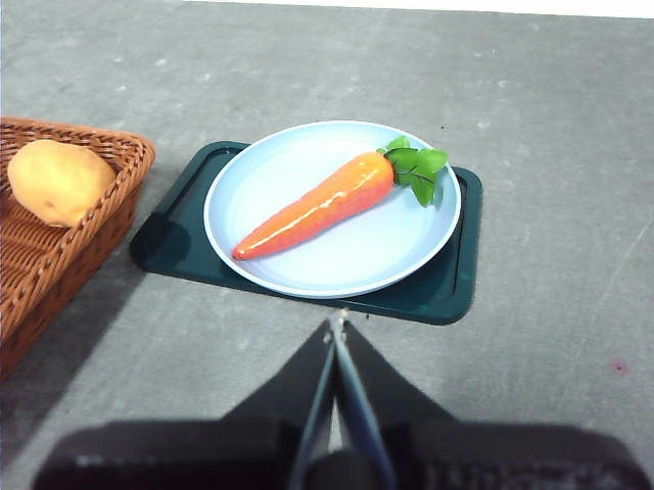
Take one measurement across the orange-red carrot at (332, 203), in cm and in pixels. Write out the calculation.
Physical span ≈ 12.2 cm
Edges: (258, 256), (389, 163)
Span in the image = sqrt((389 - 258)^2 + (256 - 163)^2) = 161 px
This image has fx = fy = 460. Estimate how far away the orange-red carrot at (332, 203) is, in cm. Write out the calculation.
Depth = focal length * physical span / span in the image = 460 * 12.2 / 161 = 34.9 cm
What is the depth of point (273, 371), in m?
0.29
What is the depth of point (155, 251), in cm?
35.9
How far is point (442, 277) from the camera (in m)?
0.33
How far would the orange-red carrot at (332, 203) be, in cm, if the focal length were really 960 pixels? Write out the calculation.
Depth = focal length * physical span / span in the image = 960 * 12.2 / 161 = 72.7 cm
